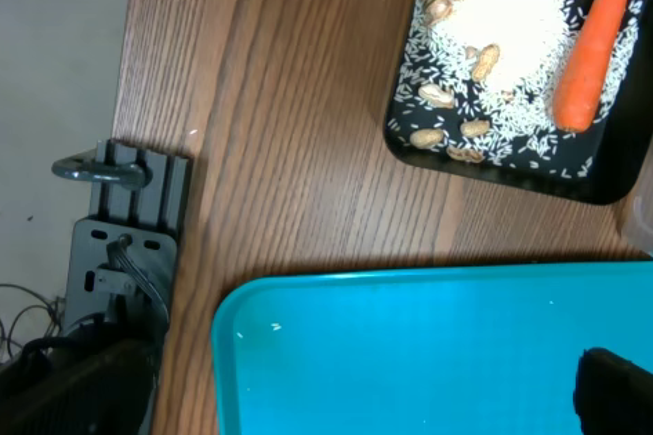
> Along the direction of approach, how far does the teal tray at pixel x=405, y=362 lie ahead of the tips in centimetres? Return JSON.
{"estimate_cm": 21}
> What horizontal-and-vertical displacement aligns the gripper with the orange carrot in centimetres? Return JSON. Count right and down as positive.
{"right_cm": 15, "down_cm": -1}
> Looking at the image, is the teal tray situated on the gripper's left or right? Return JSON.
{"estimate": "right"}
> How far is the orange carrot beyond where the jaws currently end, along the gripper axis in centimetres? Return JSON.
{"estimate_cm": 24}
